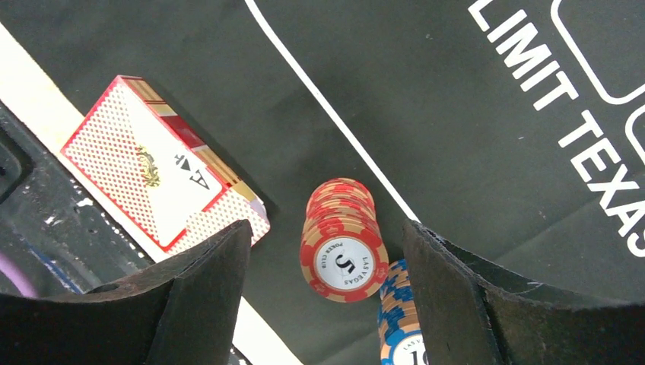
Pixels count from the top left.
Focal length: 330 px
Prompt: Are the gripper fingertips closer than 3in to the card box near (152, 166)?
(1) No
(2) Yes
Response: (1) No

